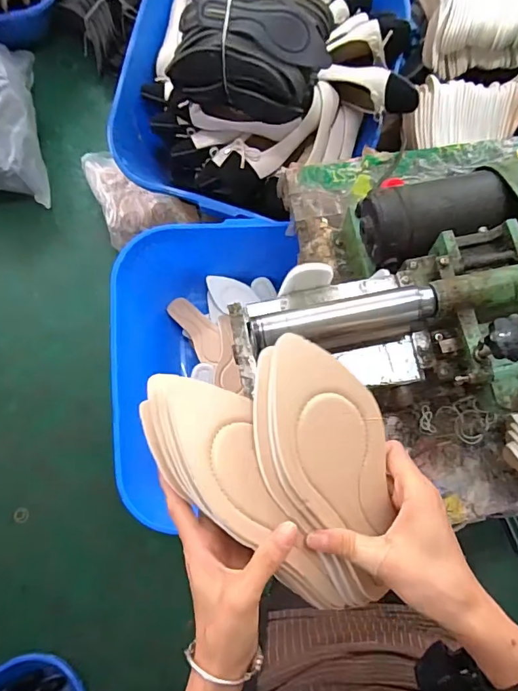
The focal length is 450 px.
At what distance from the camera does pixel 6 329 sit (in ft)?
4.495

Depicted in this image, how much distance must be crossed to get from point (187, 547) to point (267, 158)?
30.97 inches

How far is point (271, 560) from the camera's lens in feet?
0.921

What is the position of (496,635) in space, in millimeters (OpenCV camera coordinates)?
(148, 181, 253)

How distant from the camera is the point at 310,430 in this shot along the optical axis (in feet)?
0.966

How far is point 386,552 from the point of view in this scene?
274mm

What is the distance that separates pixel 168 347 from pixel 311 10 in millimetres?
658

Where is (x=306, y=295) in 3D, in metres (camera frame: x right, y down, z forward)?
(0.052, -0.051, 0.482)

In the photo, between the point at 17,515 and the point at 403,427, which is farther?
the point at 17,515

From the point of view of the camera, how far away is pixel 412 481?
29.8 cm

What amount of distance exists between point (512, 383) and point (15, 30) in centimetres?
178.7

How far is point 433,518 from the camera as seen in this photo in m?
0.282

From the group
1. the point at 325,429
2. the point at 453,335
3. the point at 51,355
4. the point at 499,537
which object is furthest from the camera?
the point at 51,355

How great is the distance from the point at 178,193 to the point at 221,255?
0.484 ft

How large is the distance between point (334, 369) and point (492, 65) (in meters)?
1.126

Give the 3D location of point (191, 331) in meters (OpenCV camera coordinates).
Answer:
(-0.144, -0.026, 0.996)

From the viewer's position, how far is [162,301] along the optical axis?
992mm

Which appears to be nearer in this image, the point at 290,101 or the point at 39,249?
the point at 290,101

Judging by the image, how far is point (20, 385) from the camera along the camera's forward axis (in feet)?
4.444

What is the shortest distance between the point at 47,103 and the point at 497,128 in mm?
1363

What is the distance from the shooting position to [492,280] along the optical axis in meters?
0.426

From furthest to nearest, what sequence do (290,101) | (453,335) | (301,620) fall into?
(290,101), (301,620), (453,335)

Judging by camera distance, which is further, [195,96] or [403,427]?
[195,96]
